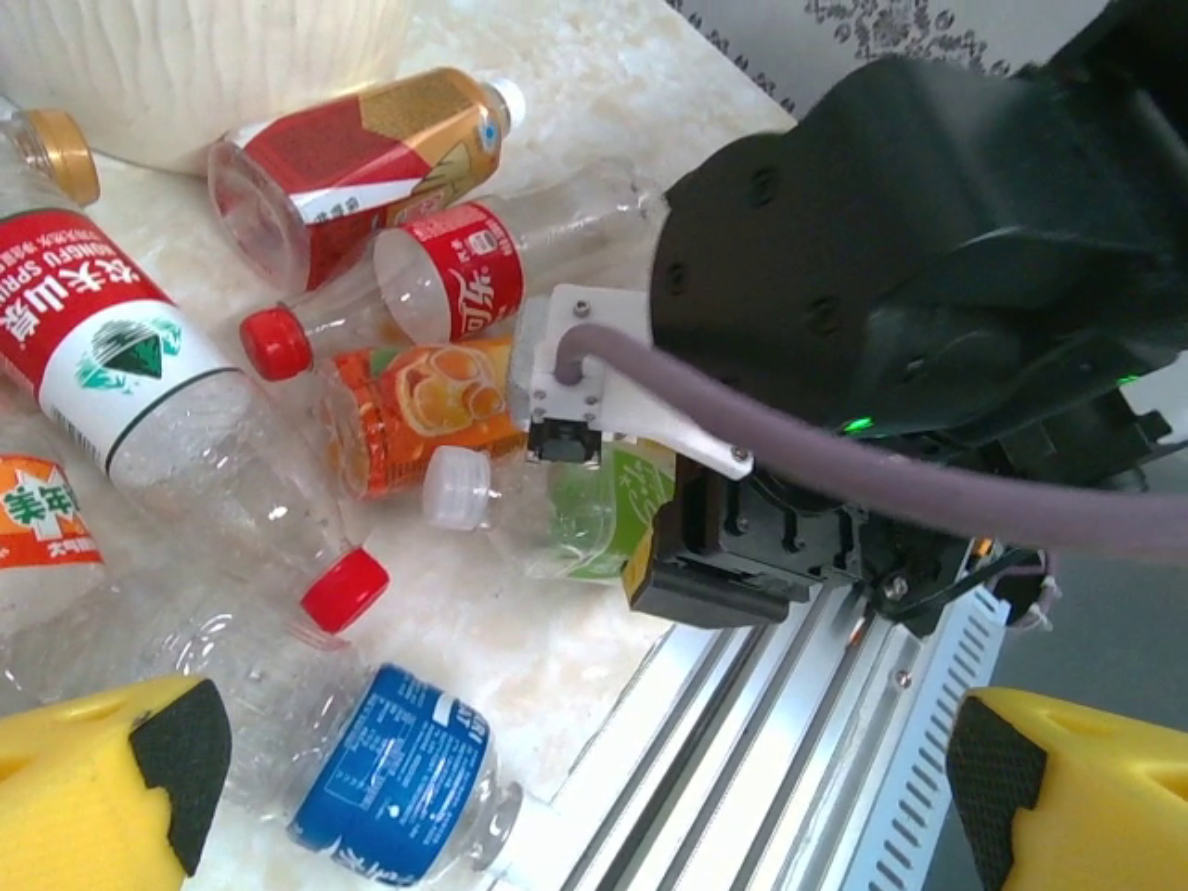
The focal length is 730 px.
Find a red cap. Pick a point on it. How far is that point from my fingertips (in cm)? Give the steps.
Where the fingertips would meet: at (587, 718), depth ~ 9.4 cm
Red cap: at (353, 583), depth ~ 27.4 cm
Forward = object depth - fingertip depth = 27.4 - 9.4 = 18.0 cm
Right of the fingertips ~ -8.6 cm
Down from the fingertips ~ 1.5 cm
Total distance = sqrt(forward**2 + right**2 + down**2) = sqrt(18.0**2 + (-8.6)**2 + 1.5**2) = 20.0 cm
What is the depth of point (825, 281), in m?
0.118
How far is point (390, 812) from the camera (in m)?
0.230
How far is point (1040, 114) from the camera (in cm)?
11.8
